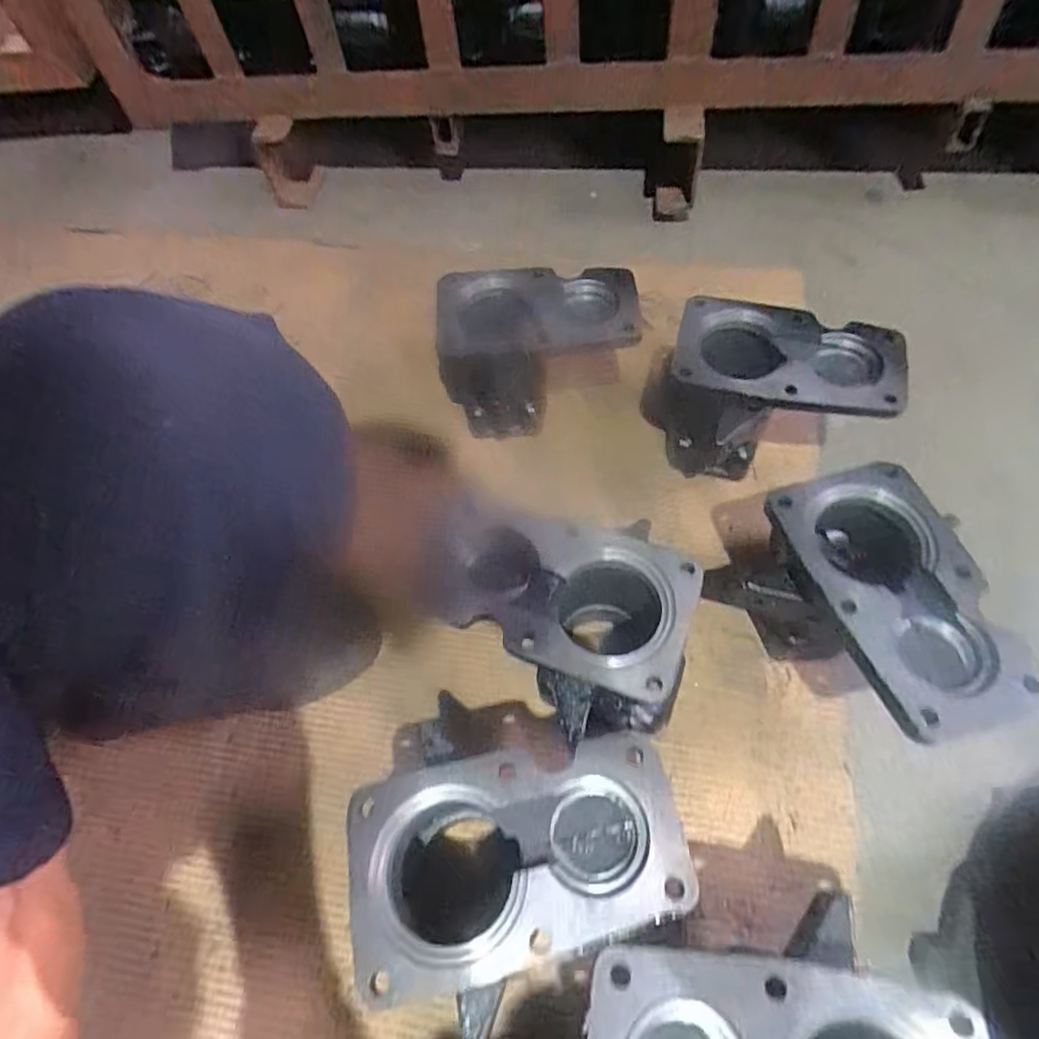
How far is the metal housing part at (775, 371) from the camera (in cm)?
57.4
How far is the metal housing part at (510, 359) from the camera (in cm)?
62.1
